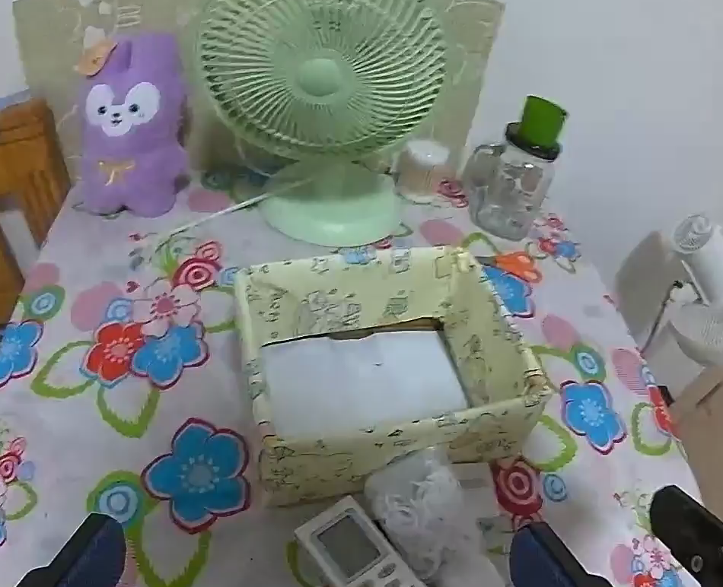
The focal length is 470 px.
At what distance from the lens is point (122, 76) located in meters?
0.446

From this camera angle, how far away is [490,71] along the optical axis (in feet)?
1.898

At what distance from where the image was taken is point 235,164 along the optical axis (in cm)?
62.2

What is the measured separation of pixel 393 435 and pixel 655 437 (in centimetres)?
34.2

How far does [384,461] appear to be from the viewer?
0.288 meters

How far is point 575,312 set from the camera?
52.5 centimetres

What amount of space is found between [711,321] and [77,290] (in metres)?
0.976

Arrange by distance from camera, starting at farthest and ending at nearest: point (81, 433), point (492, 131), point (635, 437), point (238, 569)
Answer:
point (492, 131) → point (635, 437) → point (81, 433) → point (238, 569)

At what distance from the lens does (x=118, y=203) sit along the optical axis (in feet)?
1.669

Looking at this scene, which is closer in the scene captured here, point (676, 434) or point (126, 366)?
point (126, 366)

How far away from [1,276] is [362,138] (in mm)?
627

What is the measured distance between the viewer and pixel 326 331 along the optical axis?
40.4 centimetres

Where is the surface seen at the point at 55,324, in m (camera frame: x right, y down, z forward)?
(-0.304, 0.018, 0.394)

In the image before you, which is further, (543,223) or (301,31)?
(543,223)

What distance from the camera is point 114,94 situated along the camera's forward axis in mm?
446

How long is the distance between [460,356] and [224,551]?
25.4cm

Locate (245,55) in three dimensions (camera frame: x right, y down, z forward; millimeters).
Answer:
(-87, -198, 337)

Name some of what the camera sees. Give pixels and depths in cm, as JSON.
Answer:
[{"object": "open yellow box", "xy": [387, 372], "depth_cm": 40.7}]
